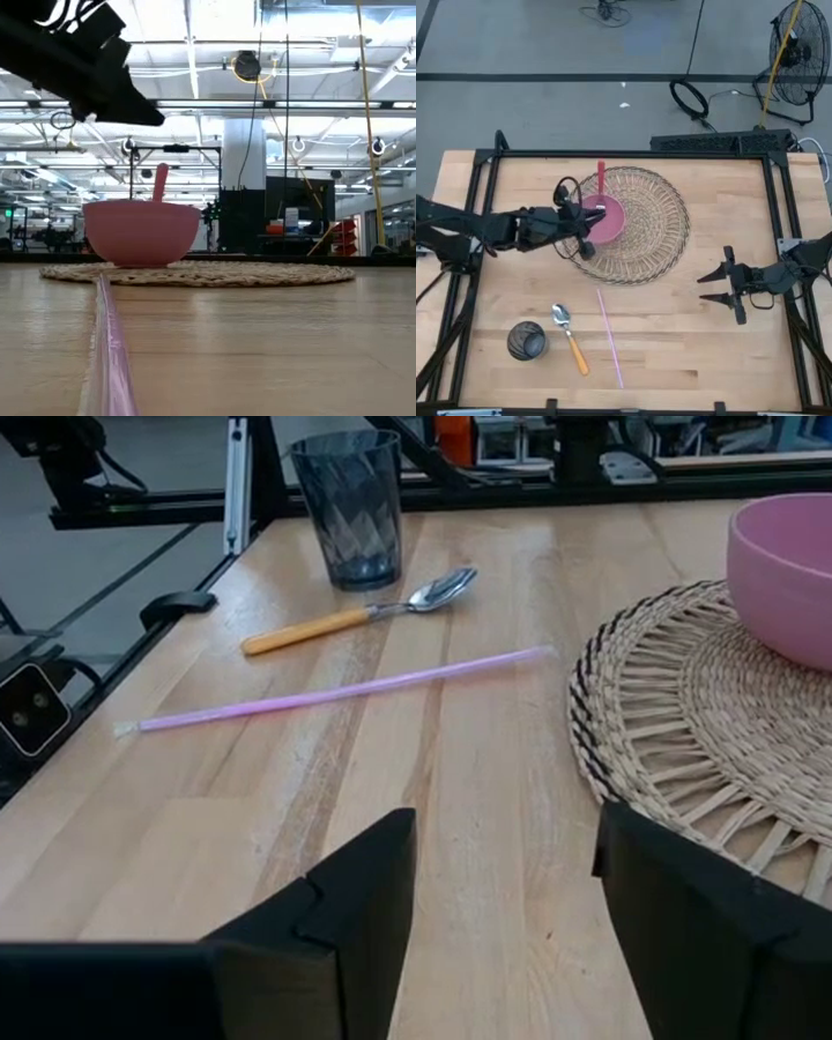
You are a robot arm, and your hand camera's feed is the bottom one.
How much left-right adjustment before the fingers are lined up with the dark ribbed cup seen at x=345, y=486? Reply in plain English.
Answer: Lining my fingers up with the dark ribbed cup seen at x=345, y=486 takes a sideways move of 9.2 centimeters left.
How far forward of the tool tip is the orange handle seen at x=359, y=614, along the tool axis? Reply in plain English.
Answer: The approach depth from the fingertips to the orange handle seen at x=359, y=614 is about 34.7 centimeters.
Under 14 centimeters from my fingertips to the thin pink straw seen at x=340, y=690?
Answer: No.
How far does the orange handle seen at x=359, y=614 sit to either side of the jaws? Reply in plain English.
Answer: The left/right gap between the gripper fingers and the orange handle seen at x=359, y=614 measures 8.1 centimeters left.
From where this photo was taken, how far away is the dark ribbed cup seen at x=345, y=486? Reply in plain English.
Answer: The range from the camera to the dark ribbed cup seen at x=345, y=486 is 43.7 centimeters.
